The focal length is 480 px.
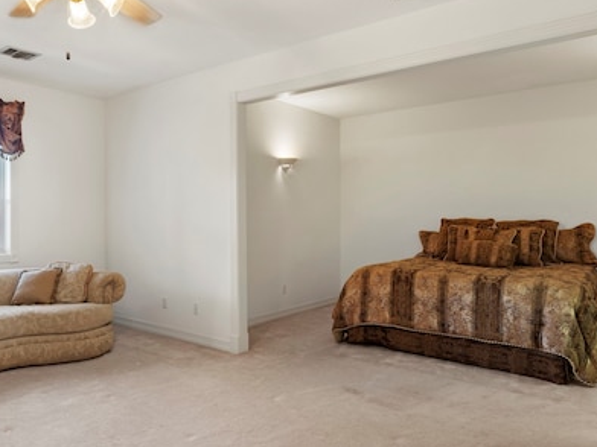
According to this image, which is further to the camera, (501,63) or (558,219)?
(558,219)

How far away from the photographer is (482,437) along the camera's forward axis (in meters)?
2.77

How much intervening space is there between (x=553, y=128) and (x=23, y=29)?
17.8ft

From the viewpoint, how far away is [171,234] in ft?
15.9

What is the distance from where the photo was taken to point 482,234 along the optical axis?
5.57 meters

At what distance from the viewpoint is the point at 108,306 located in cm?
419

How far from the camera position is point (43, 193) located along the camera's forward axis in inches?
193

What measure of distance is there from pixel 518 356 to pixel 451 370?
0.50 metres

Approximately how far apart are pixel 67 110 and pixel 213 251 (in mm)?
2420

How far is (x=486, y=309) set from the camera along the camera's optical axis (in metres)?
4.03

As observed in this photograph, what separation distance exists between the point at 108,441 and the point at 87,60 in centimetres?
319

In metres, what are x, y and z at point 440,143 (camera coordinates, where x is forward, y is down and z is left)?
(6.37, -1.04, -1.81)

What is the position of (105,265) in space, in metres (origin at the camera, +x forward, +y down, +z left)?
(5.50, 0.50, 2.30)

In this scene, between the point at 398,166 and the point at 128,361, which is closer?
the point at 128,361

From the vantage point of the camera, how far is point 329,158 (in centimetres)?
687

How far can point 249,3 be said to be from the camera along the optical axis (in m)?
3.10

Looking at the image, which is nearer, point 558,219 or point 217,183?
point 217,183

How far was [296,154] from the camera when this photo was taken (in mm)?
6141

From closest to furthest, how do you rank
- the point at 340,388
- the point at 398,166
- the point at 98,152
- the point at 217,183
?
the point at 340,388, the point at 217,183, the point at 98,152, the point at 398,166

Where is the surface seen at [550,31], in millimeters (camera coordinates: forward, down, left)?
(2891, -1111, -1435)

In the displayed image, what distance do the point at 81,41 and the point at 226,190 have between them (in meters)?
1.72

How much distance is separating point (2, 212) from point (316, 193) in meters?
3.81

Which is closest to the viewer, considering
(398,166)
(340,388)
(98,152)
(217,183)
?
(340,388)
